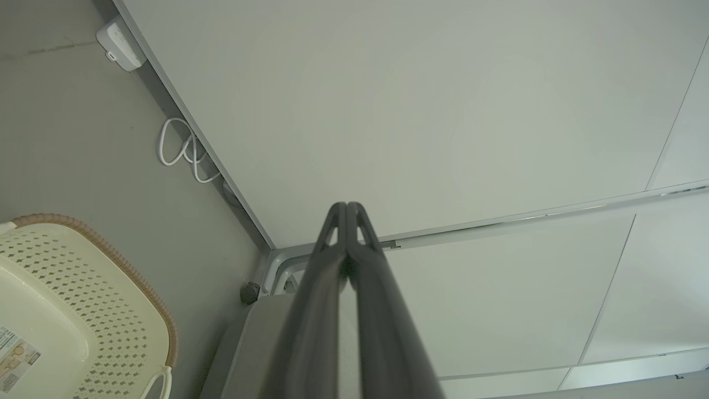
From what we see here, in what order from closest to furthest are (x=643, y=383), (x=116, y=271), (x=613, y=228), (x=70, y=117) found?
(x=116, y=271)
(x=70, y=117)
(x=613, y=228)
(x=643, y=383)

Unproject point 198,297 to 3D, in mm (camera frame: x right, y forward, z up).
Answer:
(-388, 660, -268)

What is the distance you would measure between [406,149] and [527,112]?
30.0 centimetres

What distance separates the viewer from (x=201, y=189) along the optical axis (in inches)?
29.90

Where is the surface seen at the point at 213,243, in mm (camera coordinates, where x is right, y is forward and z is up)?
(-399, 758, -150)

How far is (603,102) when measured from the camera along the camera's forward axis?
0.622m

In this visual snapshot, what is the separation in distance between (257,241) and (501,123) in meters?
0.846

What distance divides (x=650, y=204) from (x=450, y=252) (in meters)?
0.595

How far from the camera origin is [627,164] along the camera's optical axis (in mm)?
711

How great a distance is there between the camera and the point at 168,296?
0.584 meters

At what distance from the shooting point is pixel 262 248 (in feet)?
3.222

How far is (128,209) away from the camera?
1.783 feet

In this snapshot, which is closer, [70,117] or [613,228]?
[70,117]

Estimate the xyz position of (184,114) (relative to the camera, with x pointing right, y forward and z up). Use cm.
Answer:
(-41.9, 65.6, 18.7)

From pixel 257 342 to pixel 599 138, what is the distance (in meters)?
0.987

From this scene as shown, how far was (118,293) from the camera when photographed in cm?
37.1

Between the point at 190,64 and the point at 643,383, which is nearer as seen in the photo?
the point at 190,64

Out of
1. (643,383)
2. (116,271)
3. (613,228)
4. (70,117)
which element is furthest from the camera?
(643,383)

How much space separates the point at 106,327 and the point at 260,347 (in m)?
0.303

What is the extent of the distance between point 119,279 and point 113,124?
1.233ft

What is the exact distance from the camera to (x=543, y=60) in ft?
1.891

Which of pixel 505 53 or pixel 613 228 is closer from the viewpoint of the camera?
pixel 505 53

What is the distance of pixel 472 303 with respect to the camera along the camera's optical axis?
1082 millimetres
